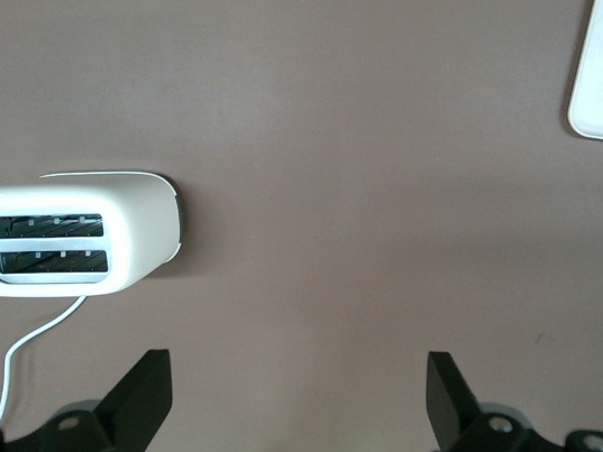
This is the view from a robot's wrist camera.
Question: Is pixel (316,111) less than 0.25 m away from where the picture was taken?
(a) No
(b) Yes
Answer: a

Question: depth of pixel (249,212)
(a) 1.332 m
(b) 0.638 m
(c) 2.783 m
Answer: b

Question: Is the separation between pixel (107,409) and the camera under 0.06 m?
(a) Yes
(b) No
Answer: b

Question: Compute the depth of pixel (478,8) in camera coordinates.
(a) 0.555 m
(b) 0.296 m
Answer: a

Question: Given 0.9 m, is pixel (427,145) nearer the camera than that?
(a) No
(b) Yes
Answer: b

Question: depth of pixel (597,86)
(a) 0.556 m
(b) 1.851 m
(c) 1.014 m
Answer: a

Question: Distance of pixel (14,187) from the lens?
(a) 0.971 m
(b) 1.840 m
(c) 0.512 m
Answer: c

